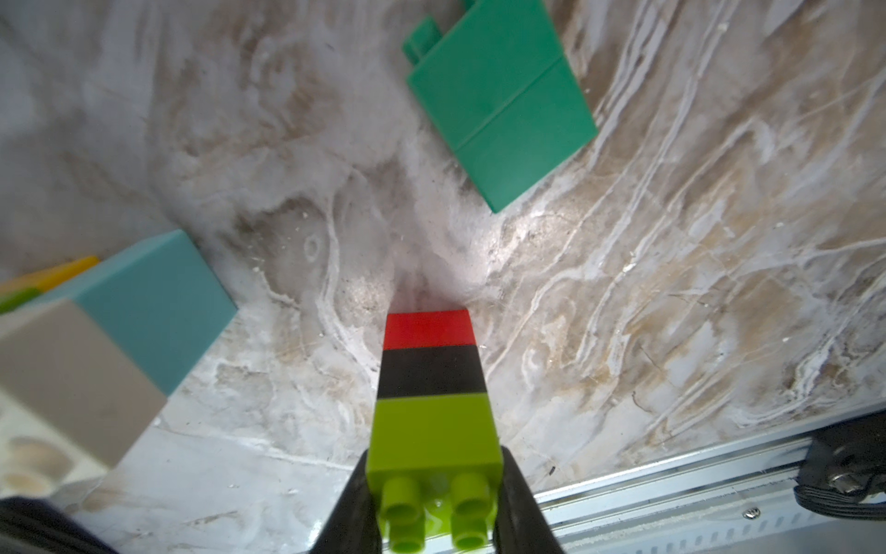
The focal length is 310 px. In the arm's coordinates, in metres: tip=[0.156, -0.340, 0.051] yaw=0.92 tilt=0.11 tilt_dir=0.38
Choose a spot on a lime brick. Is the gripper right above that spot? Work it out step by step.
Lime brick: at (434, 431)
Where the gripper would land: (429, 362)
Error right in the image ≈ -0.002 m
Error up in the image ≈ 0.025 m, ignoring height (the point only appears below the landing spot because of the viewpoint)
Image right, in the arm's axes = (cos(yaw), sin(yaw)) = (cos(0.92), sin(0.92)) = (0.606, 0.796)
Image up, in the arm's axes = (-sin(yaw), cos(yaw)) = (-0.796, 0.606)
Move = error right × image right + error up × image up = -0.002 × (0.606, 0.796) + 0.025 × (-0.796, 0.606) = (-0.021, 0.014) m
New position = tip + move = (0.156, -0.340) + (-0.021, 0.014) = (0.135, -0.326) m
Length of the move = √((-0.021)² + 0.014²) = 0.025 m
Lined up (within 0.02 m)? 0.025 ≥ 0.02, so no
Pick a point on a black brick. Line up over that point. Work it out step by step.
Black brick: at (430, 371)
Where the gripper would land: (429, 362)
Error right in the image ≈ -0.002 m
Error up in the image ≈ 0.025 m, ignoring height (the point only appears below the landing spot because of the viewpoint)
Image right, in the arm's axes = (cos(yaw), sin(yaw)) = (cos(0.92), sin(0.92)) = (0.606, 0.796)
Image up, in the arm's axes = (-sin(yaw), cos(yaw)) = (-0.796, 0.606)
Move = error right × image right + error up × image up = -0.002 × (0.606, 0.796) + 0.025 × (-0.796, 0.606) = (-0.021, 0.014) m
New position = tip + move = (0.156, -0.340) + (-0.021, 0.014) = (0.135, -0.326) m
Length of the move = √((-0.021)² + 0.014²) = 0.025 m
Lined up already (within 0.02 m)? 0.025 ≥ 0.02, so no
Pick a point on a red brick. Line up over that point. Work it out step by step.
Red brick: at (428, 328)
Where the gripper would land: (429, 362)
Error right in the image ≈ -0.001 m
Error up in the image ≈ 0.026 m
Image right, in the arm's axes = (cos(yaw), sin(yaw)) = (cos(0.92), sin(0.92)) = (0.606, 0.796)
Image up, in the arm's axes = (-sin(yaw), cos(yaw)) = (-0.796, 0.606)
Move = error right × image right + error up × image up = -0.001 × (0.606, 0.796) + 0.026 × (-0.796, 0.606) = (-0.021, 0.015) m
New position = tip + move = (0.156, -0.340) + (-0.021, 0.015) = (0.135, -0.325) m
Length of the move = √((-0.021)² + 0.015²) = 0.026 m
Lined up already (within 0.02 m)? 0.026 ≥ 0.02, so no
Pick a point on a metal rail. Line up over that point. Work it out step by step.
Metal rail: at (672, 484)
Where the gripper would land: (429, 362)
Error right in the image ≈ 0.148 m
Error up in the image ≈ -0.102 m
Image right, in the arm's axes = (cos(yaw), sin(yaw)) = (cos(0.92), sin(0.92)) = (0.606, 0.796)
Image up, in the arm's axes = (-sin(yaw), cos(yaw)) = (-0.796, 0.606)
Move = error right × image right + error up × image up = 0.148 × (0.606, 0.796) + (-0.102) × (-0.796, 0.606) = (0.171, 0.056) m
New position = tip + move = (0.156, -0.340) + (0.171, 0.056) = (0.327, -0.284) m
Length of the move = √(0.171² + 0.056²) = 0.180 m
Lined up already (within 0.02 m)? 0.180 ≥ 0.02, so no
